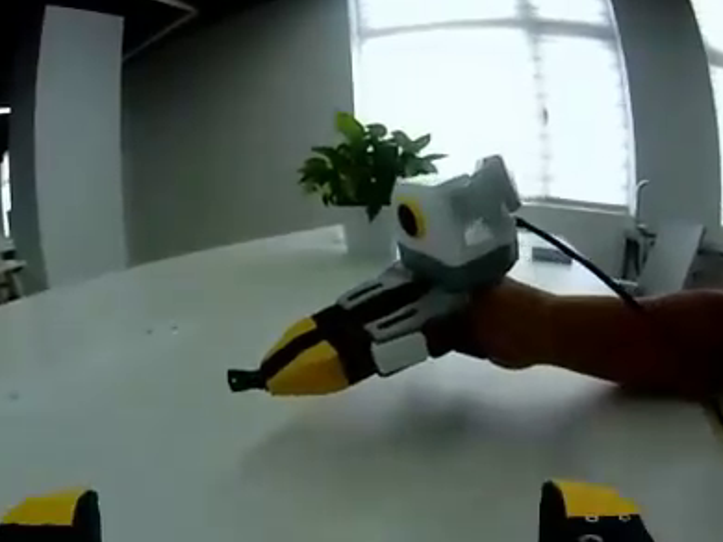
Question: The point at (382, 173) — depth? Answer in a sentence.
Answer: The z-distance from the camera to the point at (382, 173) is 91.5 centimeters.

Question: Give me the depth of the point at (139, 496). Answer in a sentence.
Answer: The point at (139, 496) has a depth from the camera of 16.5 centimeters.

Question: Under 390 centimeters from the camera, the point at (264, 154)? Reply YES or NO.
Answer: YES

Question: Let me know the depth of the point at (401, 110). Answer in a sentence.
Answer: From the lens, the point at (401, 110) is about 240.3 centimeters away.

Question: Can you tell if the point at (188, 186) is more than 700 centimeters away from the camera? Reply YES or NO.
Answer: NO

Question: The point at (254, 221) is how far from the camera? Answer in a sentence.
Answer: The depth of the point at (254, 221) is 279.9 centimeters.

